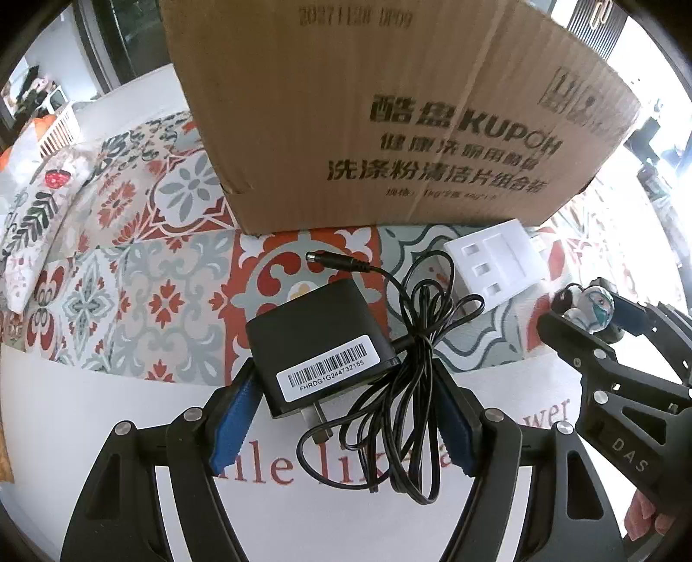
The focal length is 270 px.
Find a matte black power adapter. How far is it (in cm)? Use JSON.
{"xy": [320, 344], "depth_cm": 9.8}
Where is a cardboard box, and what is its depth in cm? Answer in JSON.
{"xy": [361, 112], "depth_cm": 8.3}
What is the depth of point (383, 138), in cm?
9.6
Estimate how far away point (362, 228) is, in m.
0.167
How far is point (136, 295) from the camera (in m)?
0.144
